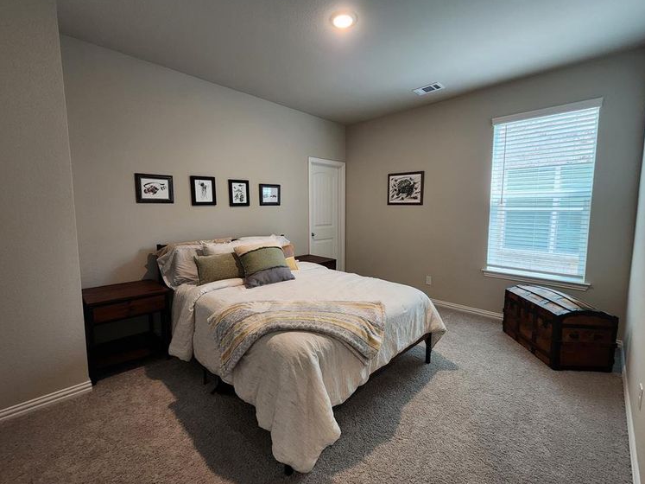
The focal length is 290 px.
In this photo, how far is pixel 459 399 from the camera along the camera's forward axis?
84.4 inches

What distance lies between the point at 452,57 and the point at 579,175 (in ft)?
5.86

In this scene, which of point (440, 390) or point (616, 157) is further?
point (616, 157)

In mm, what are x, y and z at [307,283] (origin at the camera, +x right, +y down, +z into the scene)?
(-140, 387, 2698)

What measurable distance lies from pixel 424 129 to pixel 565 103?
1528 millimetres

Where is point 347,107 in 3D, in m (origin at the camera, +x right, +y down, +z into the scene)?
(0.35, -1.93, 4.11)

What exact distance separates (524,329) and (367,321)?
1997 millimetres

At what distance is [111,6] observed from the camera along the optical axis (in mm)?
2006

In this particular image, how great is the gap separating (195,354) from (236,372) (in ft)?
2.53

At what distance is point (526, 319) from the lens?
289 centimetres

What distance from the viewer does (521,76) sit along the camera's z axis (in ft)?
10.4

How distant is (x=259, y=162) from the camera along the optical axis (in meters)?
3.84

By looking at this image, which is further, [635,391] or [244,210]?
[244,210]

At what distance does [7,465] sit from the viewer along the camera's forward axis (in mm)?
1566

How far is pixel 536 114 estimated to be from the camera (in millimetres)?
3155

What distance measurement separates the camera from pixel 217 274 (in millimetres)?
2676

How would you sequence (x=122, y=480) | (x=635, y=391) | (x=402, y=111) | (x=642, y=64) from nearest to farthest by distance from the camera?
1. (x=122, y=480)
2. (x=635, y=391)
3. (x=642, y=64)
4. (x=402, y=111)

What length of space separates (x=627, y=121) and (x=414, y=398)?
126 inches

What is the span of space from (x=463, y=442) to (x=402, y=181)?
11.1ft

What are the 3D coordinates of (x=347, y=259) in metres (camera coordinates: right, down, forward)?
(0.45, 0.32, 5.29)

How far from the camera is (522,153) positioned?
131 inches

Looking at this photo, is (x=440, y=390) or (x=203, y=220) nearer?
(x=440, y=390)

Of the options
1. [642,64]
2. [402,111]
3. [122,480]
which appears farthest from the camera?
[402,111]
